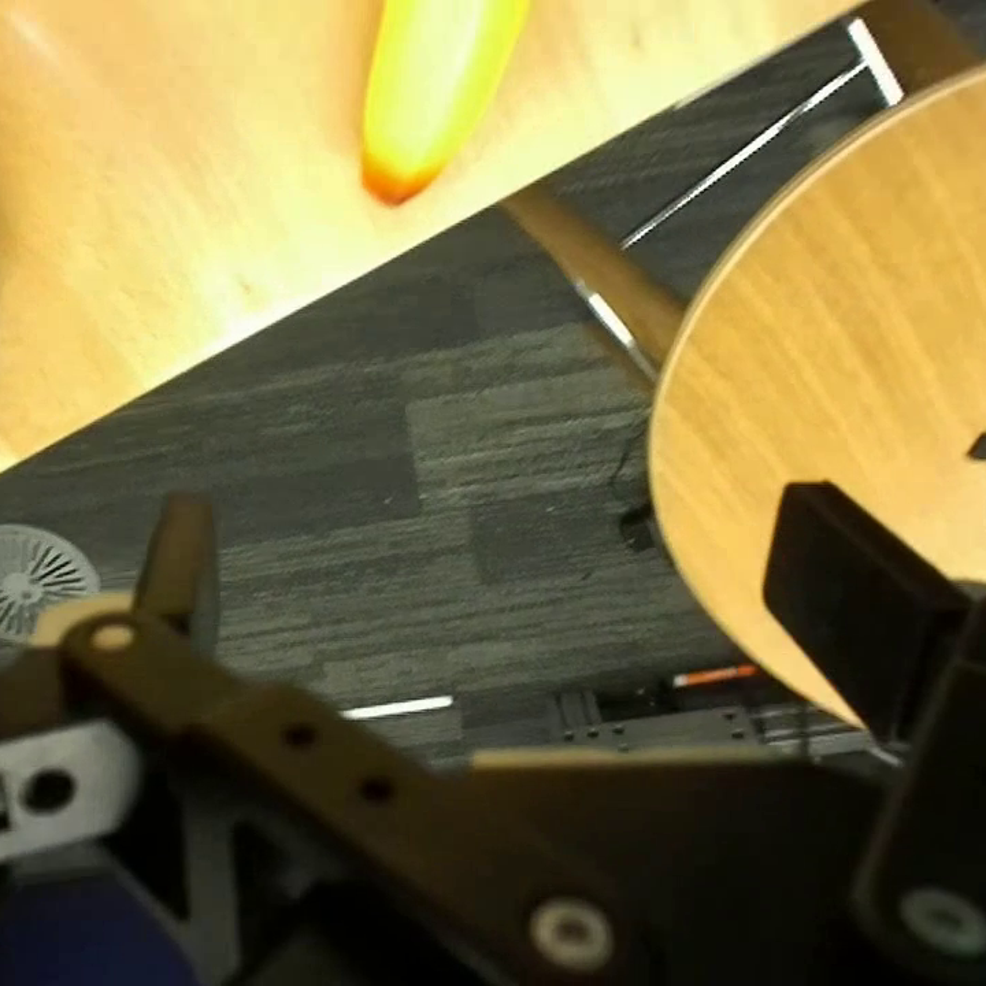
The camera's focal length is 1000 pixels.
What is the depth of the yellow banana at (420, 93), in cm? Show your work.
True span ≈ 3.5 cm
Edges: (366, 81), (487, 108)
Span in pixels = √((487 − 366)² + (108 − 81)²) = 124 px
Depth = focal length × true span ÷ span in pixels = 1000 × 3.5 ÷ 124 = 28.2 cm
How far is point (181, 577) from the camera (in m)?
0.126
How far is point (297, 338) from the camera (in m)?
1.332
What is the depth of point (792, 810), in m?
0.086
